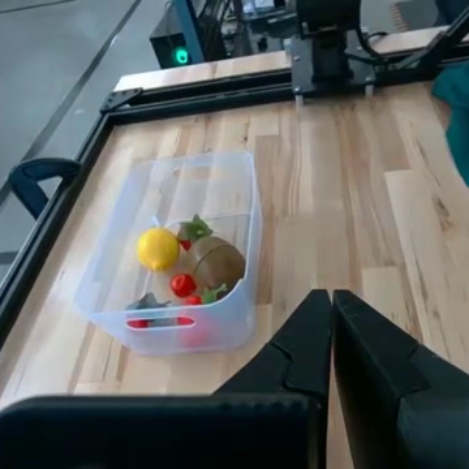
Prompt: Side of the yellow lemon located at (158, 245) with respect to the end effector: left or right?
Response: left

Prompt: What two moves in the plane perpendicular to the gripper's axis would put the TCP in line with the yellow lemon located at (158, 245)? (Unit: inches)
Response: 5.9 inches to the left, 3.7 inches down

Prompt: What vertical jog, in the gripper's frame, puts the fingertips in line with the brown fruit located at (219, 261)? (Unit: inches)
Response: 4.0 inches down

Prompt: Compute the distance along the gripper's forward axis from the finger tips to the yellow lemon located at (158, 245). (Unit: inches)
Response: around 11.6 inches

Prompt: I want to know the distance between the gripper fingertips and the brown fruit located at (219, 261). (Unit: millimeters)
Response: around 303 millimeters

